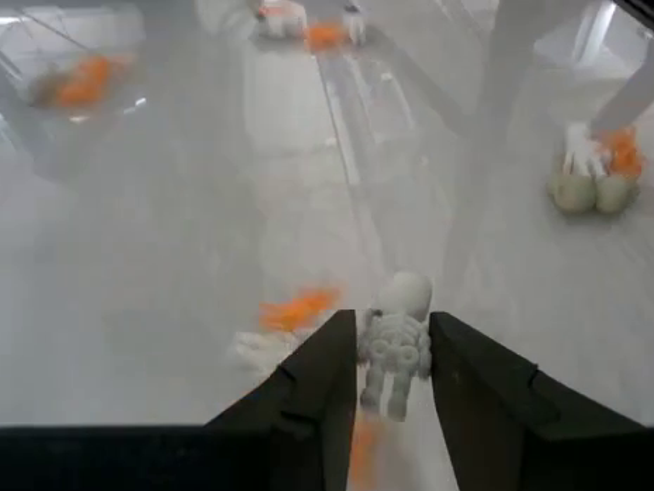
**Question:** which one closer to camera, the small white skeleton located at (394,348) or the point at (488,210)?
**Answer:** the small white skeleton located at (394,348)

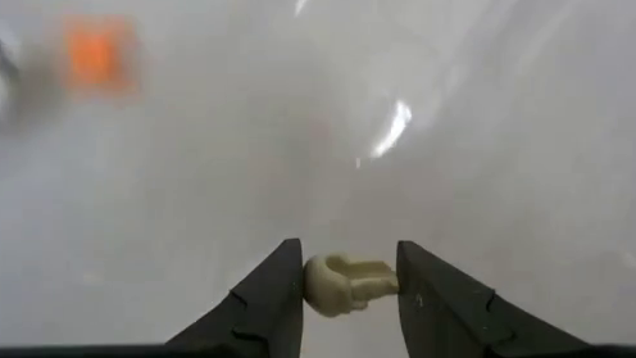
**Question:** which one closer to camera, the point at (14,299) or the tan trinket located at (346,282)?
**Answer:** the tan trinket located at (346,282)

